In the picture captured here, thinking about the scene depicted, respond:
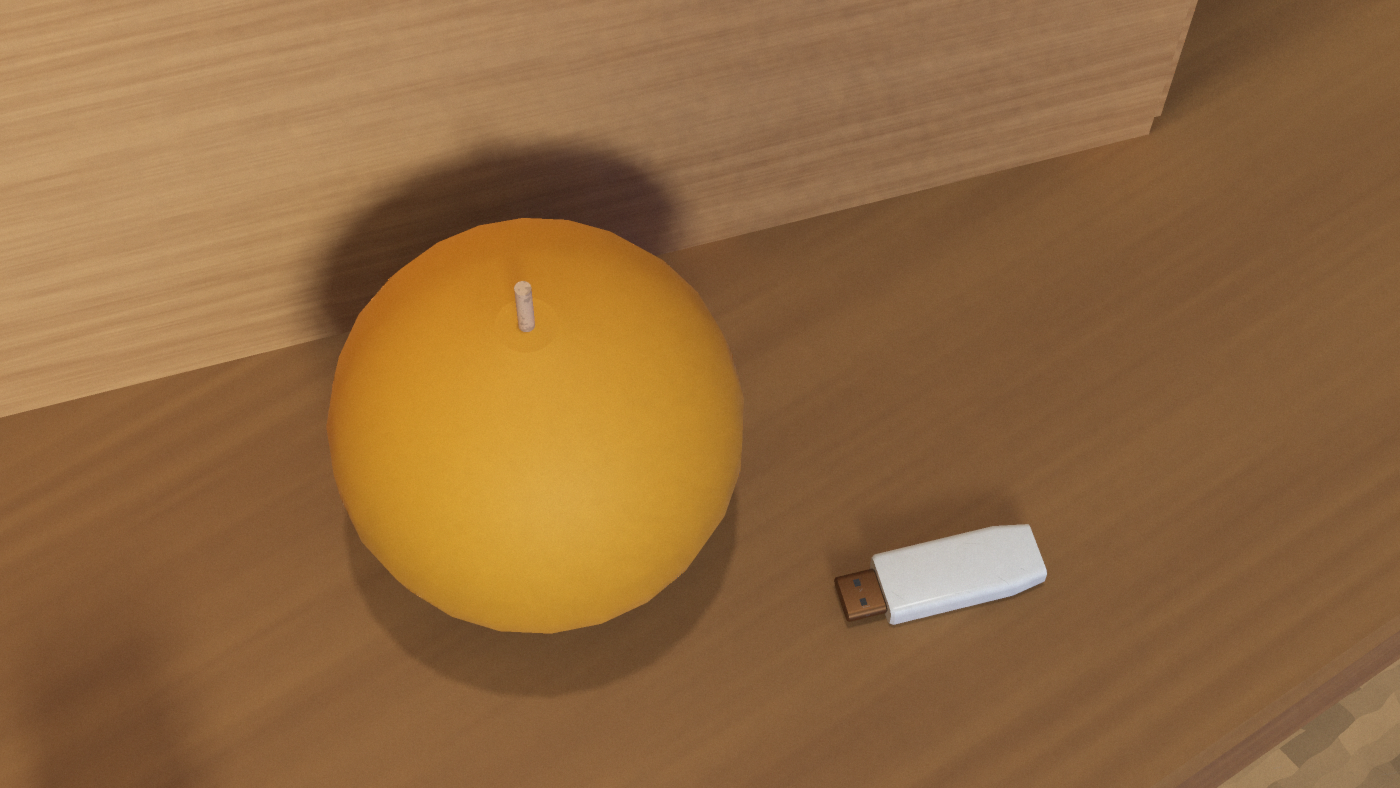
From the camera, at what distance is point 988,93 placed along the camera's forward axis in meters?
0.39

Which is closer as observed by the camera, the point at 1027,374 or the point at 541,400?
the point at 541,400

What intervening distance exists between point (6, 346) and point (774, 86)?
0.451 feet

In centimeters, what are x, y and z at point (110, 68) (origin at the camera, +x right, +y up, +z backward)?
(-8.6, 4.8, -31.7)

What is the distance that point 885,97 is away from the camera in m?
0.38

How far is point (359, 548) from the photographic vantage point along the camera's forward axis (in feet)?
1.22

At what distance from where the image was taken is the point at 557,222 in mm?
345

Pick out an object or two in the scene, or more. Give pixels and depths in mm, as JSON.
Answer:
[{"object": "plug", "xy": [943, 575], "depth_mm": 366}]

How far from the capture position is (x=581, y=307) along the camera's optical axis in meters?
0.33

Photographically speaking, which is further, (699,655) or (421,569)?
(699,655)

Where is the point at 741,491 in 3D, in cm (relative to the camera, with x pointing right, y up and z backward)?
(0.7, -1.7, -38.0)

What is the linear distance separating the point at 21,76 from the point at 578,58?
0.282ft

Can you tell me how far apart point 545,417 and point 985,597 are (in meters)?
0.09

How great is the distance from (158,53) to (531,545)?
91mm

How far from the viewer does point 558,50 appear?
0.34m

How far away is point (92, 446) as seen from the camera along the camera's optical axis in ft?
1.25

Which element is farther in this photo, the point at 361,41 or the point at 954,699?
the point at 954,699

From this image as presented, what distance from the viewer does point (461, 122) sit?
0.35 meters
